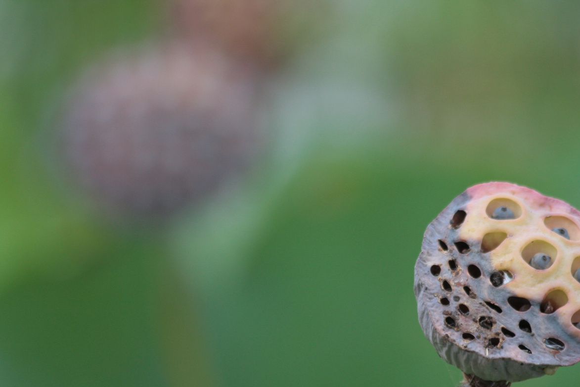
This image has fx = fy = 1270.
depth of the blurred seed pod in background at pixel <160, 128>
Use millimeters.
584 millimeters
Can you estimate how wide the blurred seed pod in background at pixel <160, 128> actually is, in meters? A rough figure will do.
0.10 meters
